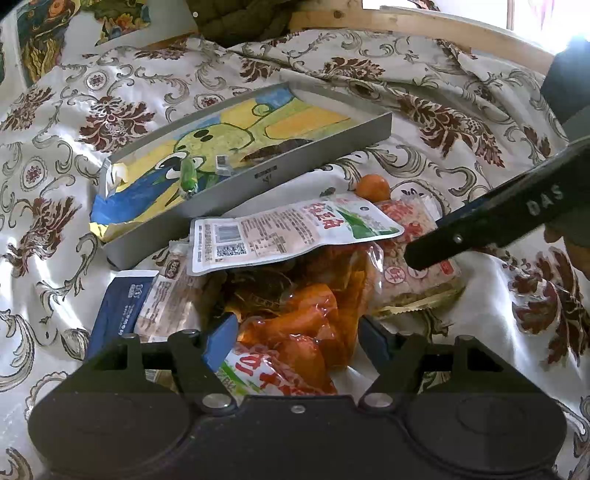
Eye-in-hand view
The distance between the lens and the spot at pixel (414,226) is twenty-one centimetres.
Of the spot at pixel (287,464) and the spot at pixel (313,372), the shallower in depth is the spot at pixel (287,464).
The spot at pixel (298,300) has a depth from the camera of sixteen centimetres.
